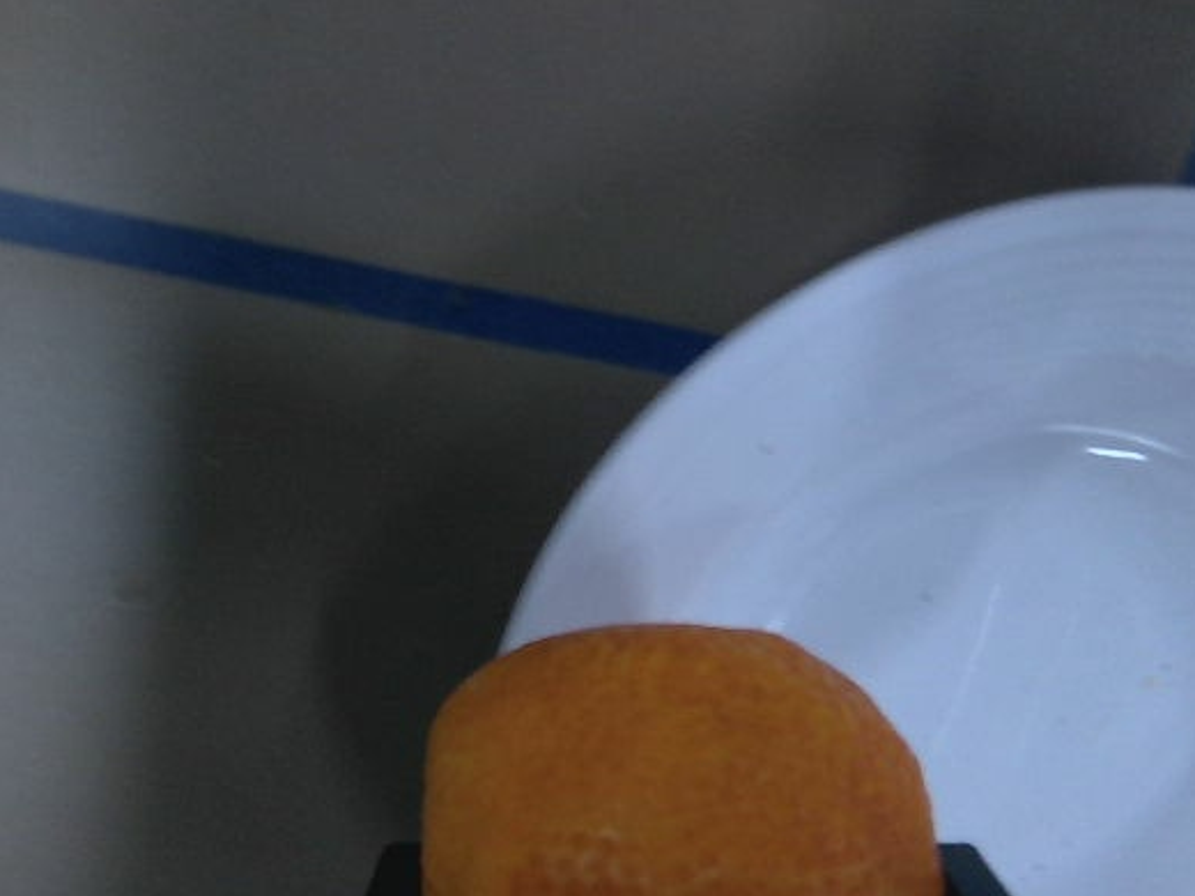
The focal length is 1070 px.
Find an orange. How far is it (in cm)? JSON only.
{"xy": [683, 867], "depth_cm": 12.7}
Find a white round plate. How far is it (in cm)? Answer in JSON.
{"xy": [1005, 465], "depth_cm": 21.0}
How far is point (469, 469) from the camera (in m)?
0.217
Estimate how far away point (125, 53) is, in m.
0.191
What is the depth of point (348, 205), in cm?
20.1
